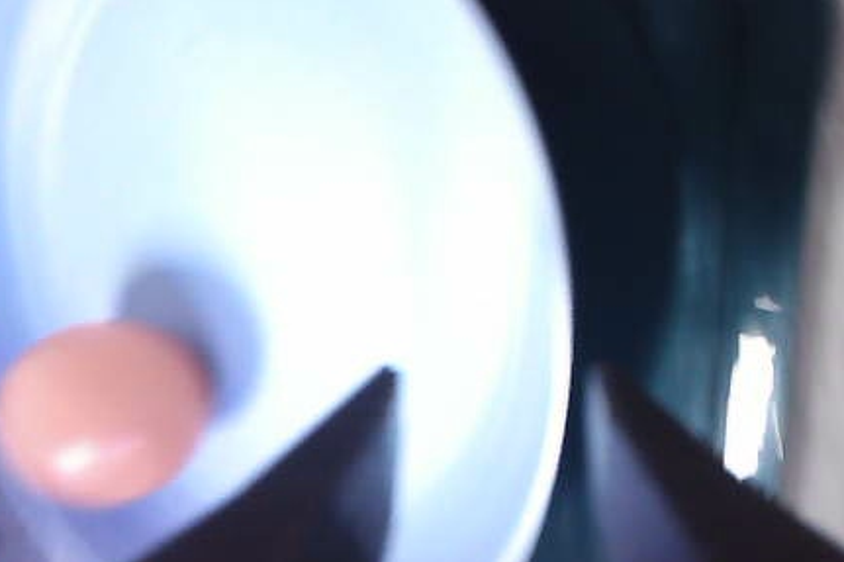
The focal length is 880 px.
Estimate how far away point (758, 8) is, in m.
0.149
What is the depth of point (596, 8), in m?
0.165
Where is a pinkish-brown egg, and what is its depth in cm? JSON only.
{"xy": [104, 406], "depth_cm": 21.1}
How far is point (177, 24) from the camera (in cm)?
21.0
